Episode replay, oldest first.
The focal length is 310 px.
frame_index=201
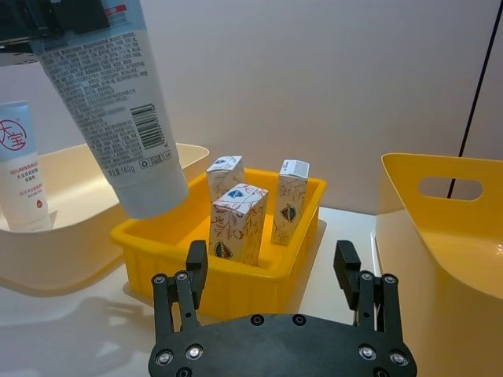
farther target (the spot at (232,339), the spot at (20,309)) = spot at (20,309)
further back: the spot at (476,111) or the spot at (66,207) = spot at (66,207)
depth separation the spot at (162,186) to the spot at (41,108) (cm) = 48.6
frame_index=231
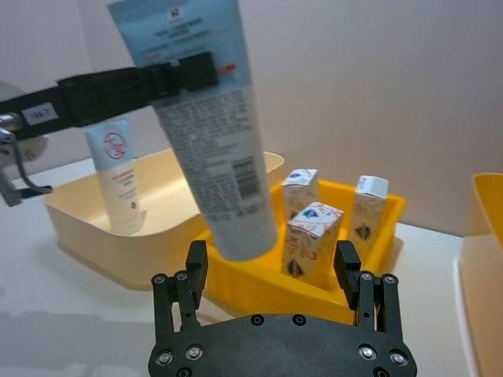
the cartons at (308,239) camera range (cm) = 28.9
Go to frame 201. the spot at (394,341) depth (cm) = 11.1
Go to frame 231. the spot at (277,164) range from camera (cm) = 57.9
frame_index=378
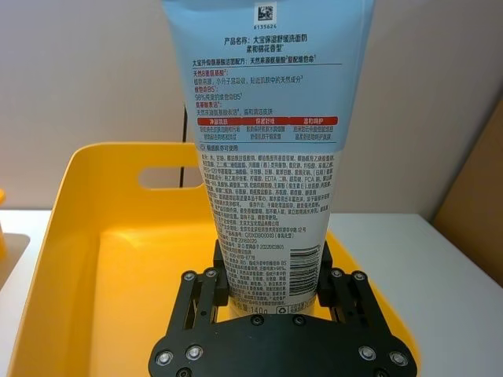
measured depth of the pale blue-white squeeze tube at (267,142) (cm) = 10.3
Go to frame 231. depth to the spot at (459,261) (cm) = 40.5
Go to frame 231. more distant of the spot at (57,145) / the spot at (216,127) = spot at (57,145)
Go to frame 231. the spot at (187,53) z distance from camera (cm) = 16.9
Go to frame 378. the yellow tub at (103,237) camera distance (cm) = 36.1
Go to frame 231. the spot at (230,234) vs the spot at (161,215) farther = spot at (161,215)
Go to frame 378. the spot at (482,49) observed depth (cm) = 40.8
